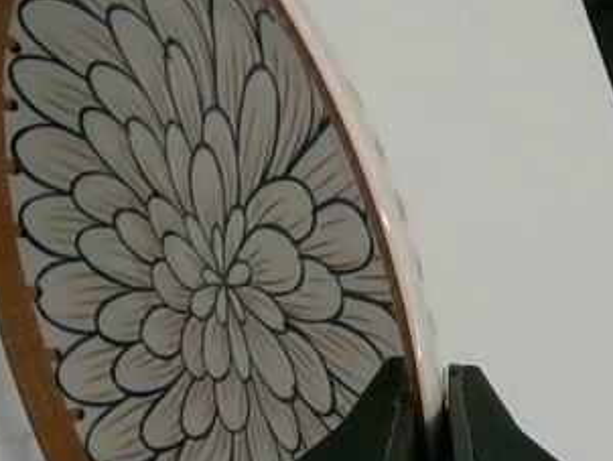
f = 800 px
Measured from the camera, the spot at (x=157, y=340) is 243 mm away.
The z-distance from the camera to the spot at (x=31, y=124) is 239 mm.
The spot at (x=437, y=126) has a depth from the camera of 506 mm.
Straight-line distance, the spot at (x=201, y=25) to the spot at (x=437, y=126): 339 mm.
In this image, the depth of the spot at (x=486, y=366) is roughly 471 mm.
